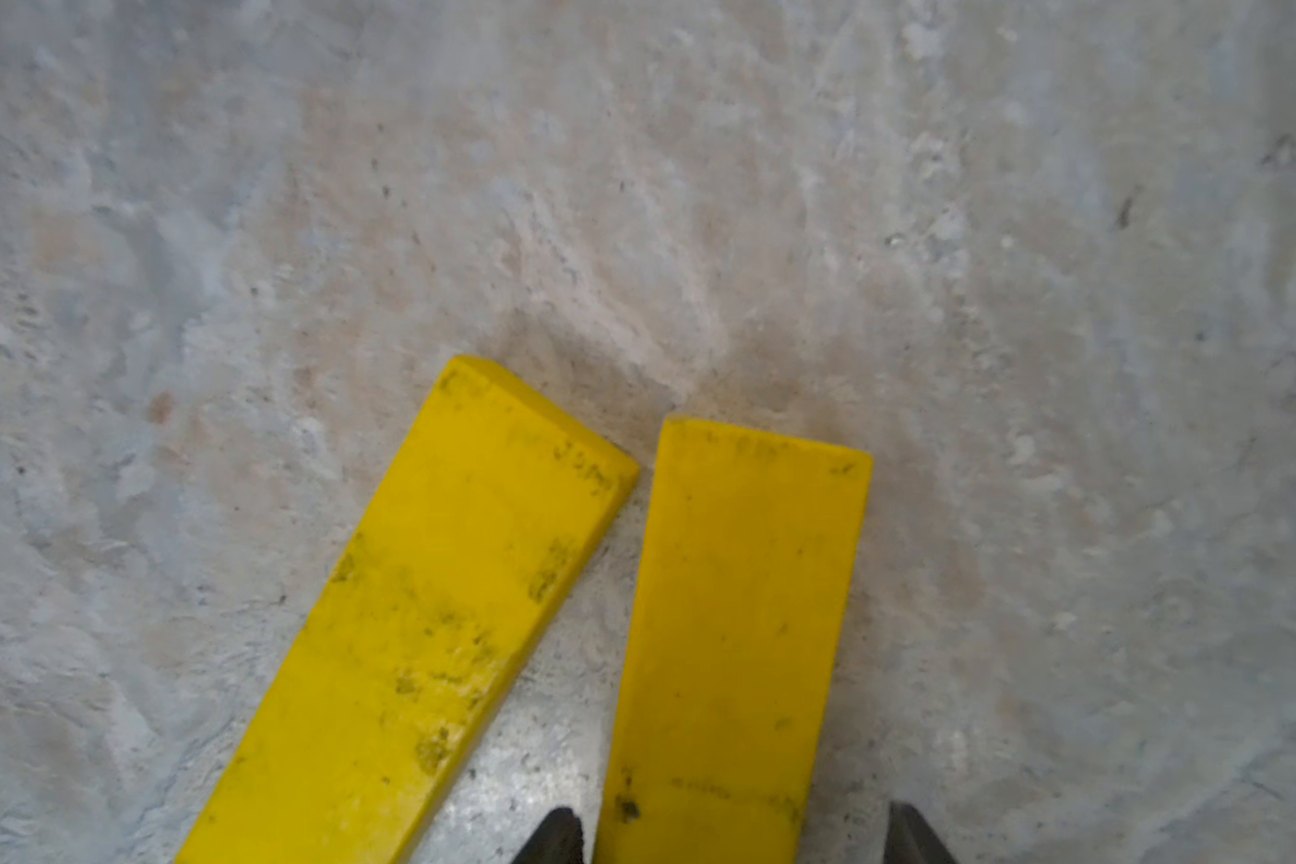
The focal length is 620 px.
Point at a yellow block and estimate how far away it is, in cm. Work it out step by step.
Position in the image: (502, 494)
Opposite edges: (311, 611), (487, 720)
Apparent span = sqrt((487 - 311)^2 + (720 - 611)^2) = 207 px
True span ≈ 3.0 cm
Distance = focal length * true span / apparent span = 620 * 3.0 / 207 = 9.0 cm
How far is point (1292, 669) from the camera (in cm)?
10.1
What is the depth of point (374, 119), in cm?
10.0
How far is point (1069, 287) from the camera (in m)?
0.096
